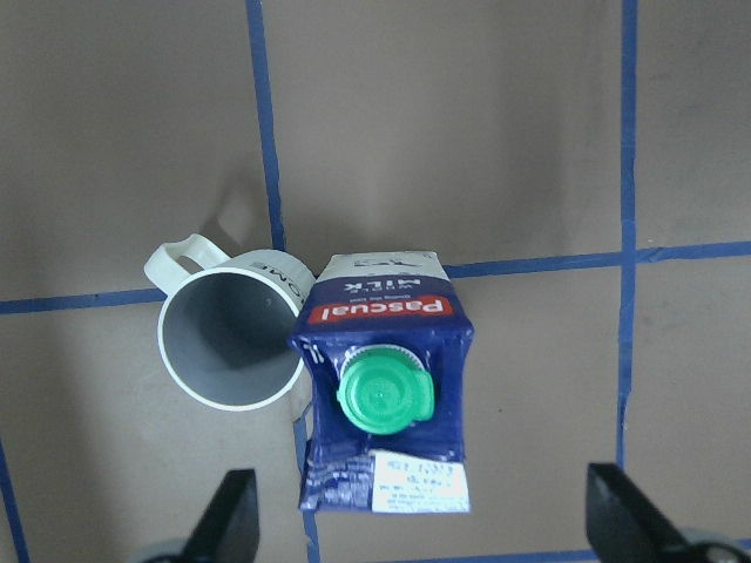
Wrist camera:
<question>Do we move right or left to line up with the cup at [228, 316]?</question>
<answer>From what I can see, left.</answer>
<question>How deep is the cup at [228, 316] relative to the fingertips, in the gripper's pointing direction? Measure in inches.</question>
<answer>9.1 in or so.</answer>
